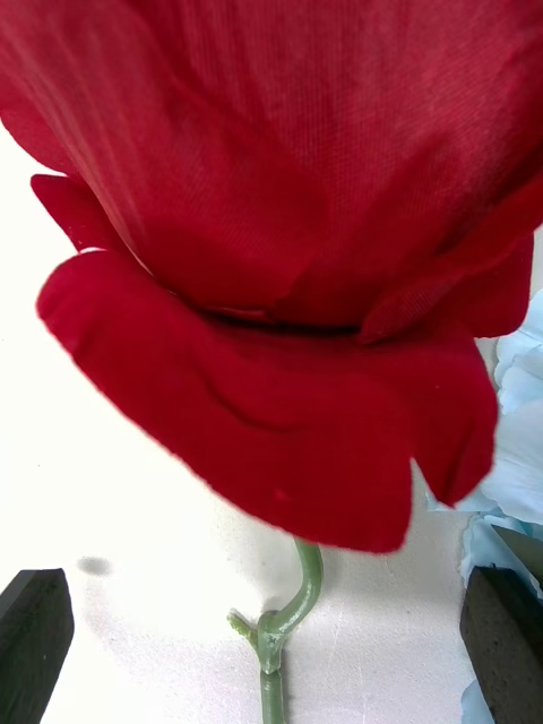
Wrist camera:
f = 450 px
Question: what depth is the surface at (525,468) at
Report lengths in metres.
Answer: 0.093 metres.

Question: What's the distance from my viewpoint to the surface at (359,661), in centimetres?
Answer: 11.0 centimetres.

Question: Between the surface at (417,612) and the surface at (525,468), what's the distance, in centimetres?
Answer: 4.4 centimetres.

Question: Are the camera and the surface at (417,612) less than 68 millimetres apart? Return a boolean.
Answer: False

